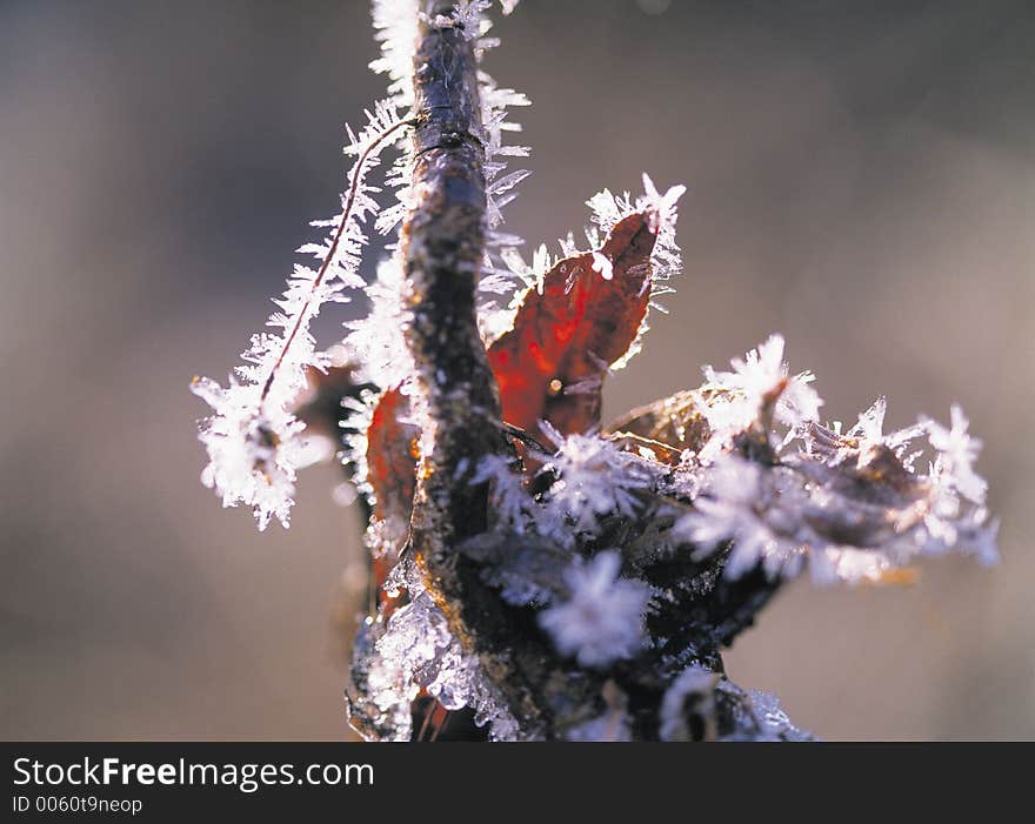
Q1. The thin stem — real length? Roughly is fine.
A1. 0.03m

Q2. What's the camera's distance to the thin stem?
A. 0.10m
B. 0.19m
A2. A

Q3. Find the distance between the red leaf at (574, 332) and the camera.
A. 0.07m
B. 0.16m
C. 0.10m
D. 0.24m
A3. C

